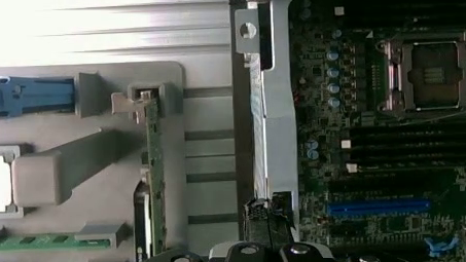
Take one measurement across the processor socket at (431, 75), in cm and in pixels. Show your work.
Real size ≈ 7.4 cm
Endpoints: (430, 33), (432, 116)
Apparent size = √((432 - 430)² + (116 - 33)²) = 83 px
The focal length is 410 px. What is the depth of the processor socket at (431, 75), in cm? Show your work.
Depth = focal length · real size / apparent size = 410 · 7.4 / 83 = 36.6 cm
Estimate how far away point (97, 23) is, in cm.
37.1
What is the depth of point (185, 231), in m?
0.378
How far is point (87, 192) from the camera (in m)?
0.372
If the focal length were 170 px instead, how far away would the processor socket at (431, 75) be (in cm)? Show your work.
Depth = focal length · real size / apparent size = 170 · 7.4 / 83 = 15.2 cm
